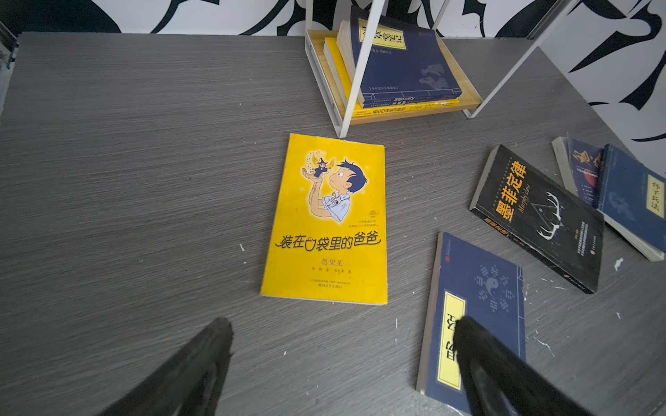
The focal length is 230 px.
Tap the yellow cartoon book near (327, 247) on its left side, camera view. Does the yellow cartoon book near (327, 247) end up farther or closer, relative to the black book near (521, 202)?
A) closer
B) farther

A

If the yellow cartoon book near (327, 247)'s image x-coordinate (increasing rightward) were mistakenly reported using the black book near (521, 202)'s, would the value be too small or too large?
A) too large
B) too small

A

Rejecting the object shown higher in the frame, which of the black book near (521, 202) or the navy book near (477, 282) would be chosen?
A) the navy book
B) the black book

A

